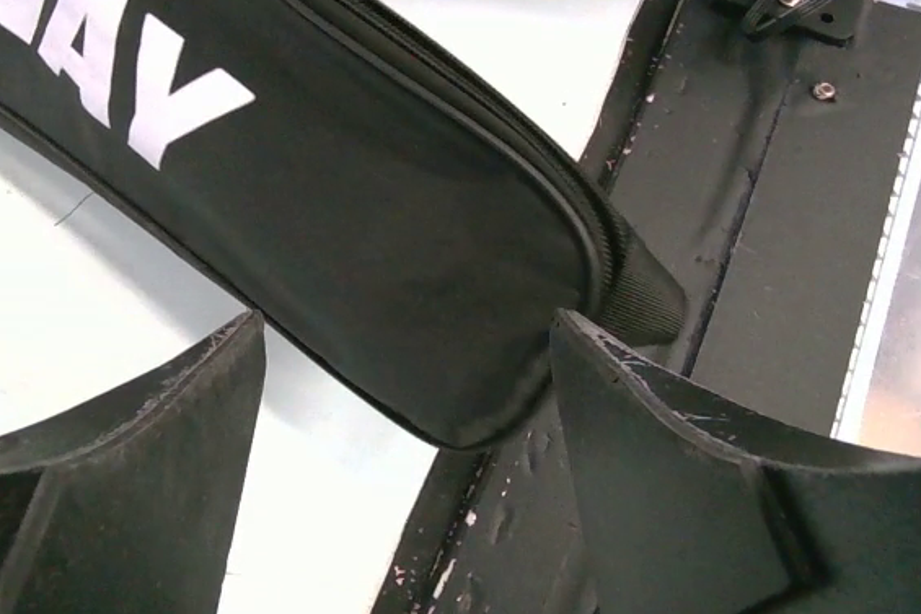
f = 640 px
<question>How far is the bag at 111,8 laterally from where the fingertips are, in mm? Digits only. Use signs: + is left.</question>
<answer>+90</answer>
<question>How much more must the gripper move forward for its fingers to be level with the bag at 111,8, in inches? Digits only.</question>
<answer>3.9</answer>
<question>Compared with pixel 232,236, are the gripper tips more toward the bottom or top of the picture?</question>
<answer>bottom</answer>
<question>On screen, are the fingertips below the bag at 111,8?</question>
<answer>yes</answer>
